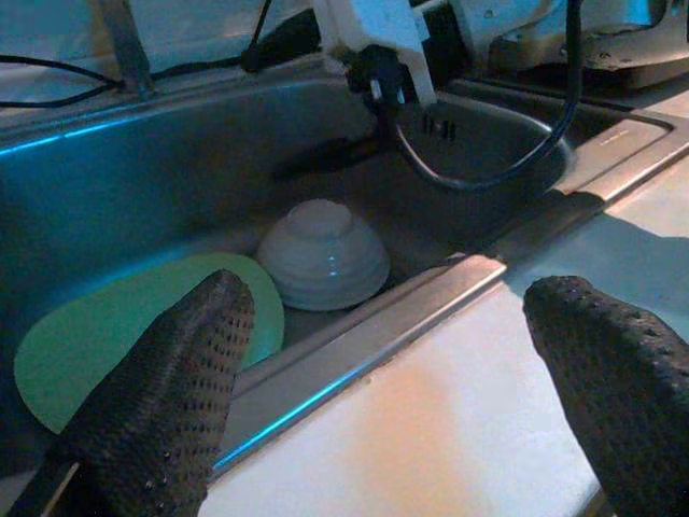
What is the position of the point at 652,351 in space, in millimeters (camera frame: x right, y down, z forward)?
(47, 13, 65)

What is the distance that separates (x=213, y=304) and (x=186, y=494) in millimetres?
32

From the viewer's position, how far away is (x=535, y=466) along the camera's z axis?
13.1 centimetres

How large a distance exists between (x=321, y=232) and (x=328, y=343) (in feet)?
0.938

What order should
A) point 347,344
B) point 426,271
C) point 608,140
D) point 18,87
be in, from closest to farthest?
point 347,344
point 426,271
point 608,140
point 18,87

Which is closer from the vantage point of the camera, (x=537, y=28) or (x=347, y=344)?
(x=347, y=344)

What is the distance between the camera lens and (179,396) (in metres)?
0.065

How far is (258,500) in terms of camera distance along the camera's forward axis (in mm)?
124

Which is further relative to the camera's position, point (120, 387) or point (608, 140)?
point (608, 140)

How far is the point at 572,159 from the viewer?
29.6 cm

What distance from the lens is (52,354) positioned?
0.377 metres

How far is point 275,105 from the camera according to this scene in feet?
1.571

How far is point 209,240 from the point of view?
501mm

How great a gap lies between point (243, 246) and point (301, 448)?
0.397m

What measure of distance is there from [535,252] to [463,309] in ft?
0.183

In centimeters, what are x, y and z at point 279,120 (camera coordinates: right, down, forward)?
(-7.3, -16.7, 48.7)

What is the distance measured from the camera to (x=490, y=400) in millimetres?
149

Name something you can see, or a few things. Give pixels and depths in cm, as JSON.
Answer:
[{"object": "upturned white bowl", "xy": [325, 255], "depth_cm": 44.5}]
